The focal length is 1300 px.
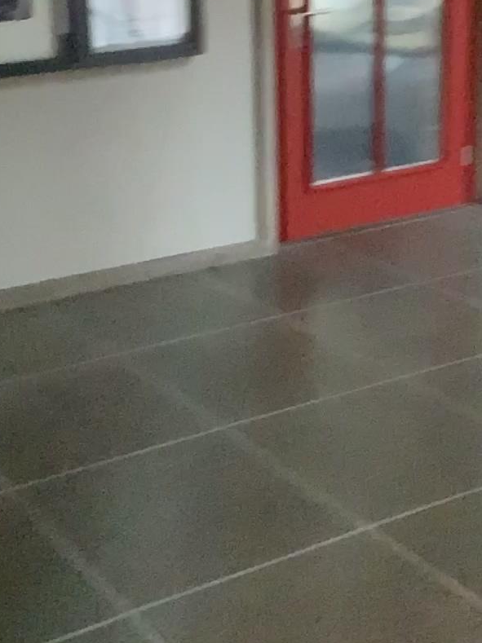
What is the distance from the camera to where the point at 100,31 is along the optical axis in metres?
4.82

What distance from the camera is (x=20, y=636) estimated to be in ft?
9.50

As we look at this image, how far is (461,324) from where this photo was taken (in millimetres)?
4655

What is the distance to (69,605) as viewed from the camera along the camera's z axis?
3.01 meters

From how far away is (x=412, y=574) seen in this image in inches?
123

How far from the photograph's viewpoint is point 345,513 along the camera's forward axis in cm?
340

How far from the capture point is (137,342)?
4.55 metres

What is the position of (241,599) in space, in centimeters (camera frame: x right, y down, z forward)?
(0, 62, 302)

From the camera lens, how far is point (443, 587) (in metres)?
3.06

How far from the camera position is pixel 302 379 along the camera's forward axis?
4225mm

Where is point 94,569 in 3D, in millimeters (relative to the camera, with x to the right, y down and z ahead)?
(-347, 580, 3153)
